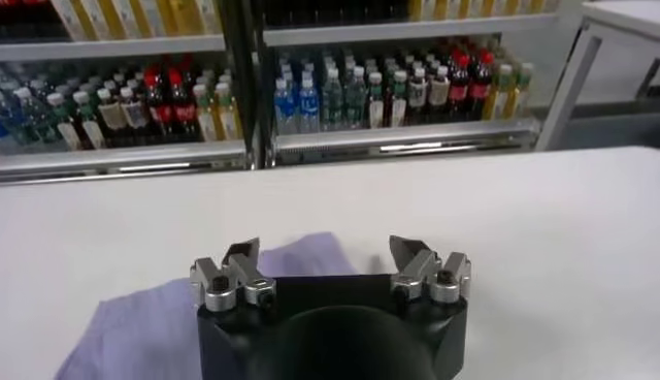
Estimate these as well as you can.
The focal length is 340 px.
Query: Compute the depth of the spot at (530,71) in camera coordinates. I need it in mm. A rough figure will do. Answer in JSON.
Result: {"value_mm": 1101}
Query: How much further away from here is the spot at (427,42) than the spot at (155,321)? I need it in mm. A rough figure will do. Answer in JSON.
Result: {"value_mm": 1032}
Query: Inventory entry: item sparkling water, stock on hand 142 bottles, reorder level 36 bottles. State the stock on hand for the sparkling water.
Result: 142 bottles
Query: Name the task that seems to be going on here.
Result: Possibly handling or folding a cloth
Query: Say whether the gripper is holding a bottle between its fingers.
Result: No, it isn't.
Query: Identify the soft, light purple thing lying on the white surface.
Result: It is a piece of fabric, such as a cloth or towel.
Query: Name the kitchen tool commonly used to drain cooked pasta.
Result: A colander
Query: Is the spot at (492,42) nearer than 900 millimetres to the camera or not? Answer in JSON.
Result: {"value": false}
